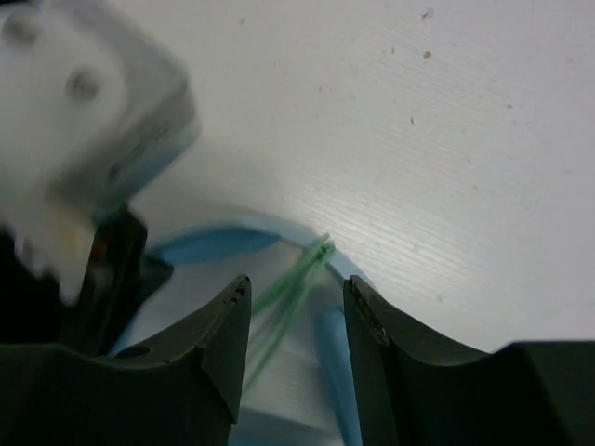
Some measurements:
Prompt: Now determine: the spot at <476, 253> or the spot at <242, 236>, which is farther from the camera?
Response: The spot at <476, 253>.

Prompt: Now determine: the spot at <19, 148> or the spot at <204, 37>, which is farther from the camera?
Response: The spot at <204, 37>.

Prompt: Now determine: the spot at <495, 178> or the spot at <83, 26>, which is farther from the camera?
Response: The spot at <495, 178>.

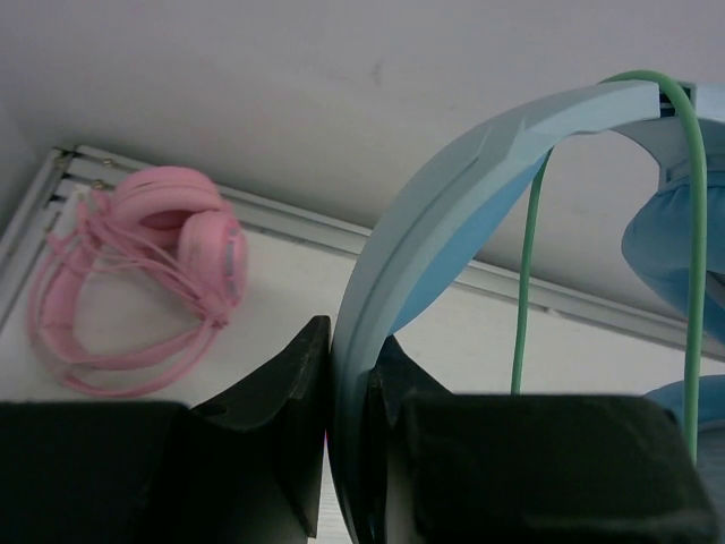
Prompt: Now determine: the spot at <73, 244> or the spot at <296, 421>, which is farther from the camera?
Response: The spot at <73, 244>.

Prompt: Now determine: the spot at <201, 109> or the spot at <665, 336>, which is farther from the camera?
Response: The spot at <665, 336>.

Prompt: Now determine: the spot at <139, 326> or the spot at <295, 430>, which is farther from the camera?
Response: The spot at <139, 326>.

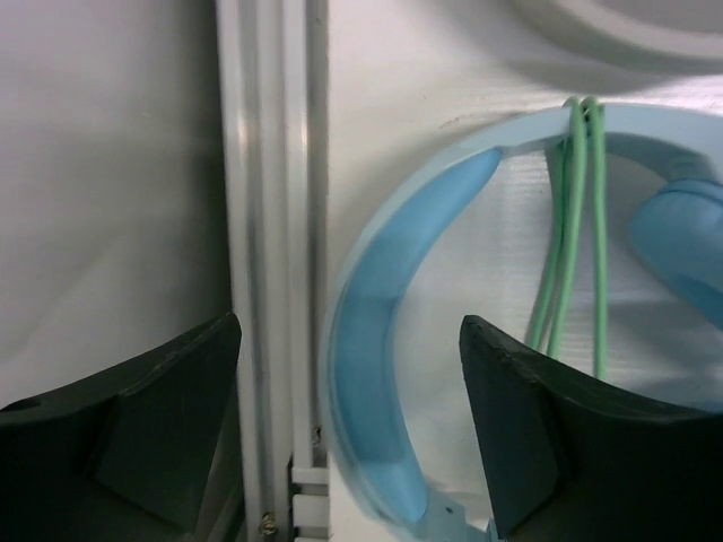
Prompt: Now determine: the spot at <364, 180> or the spot at <209, 329>, which is farther from the camera?
Response: The spot at <364, 180>.

Prompt: Now determine: the spot at <599, 60> or the spot at <482, 422>, which is farther from the camera?
Response: The spot at <599, 60>.

Prompt: Now determine: the spot at <383, 101> or the spot at <498, 446>, which is farther from the camera?
Response: The spot at <383, 101>.

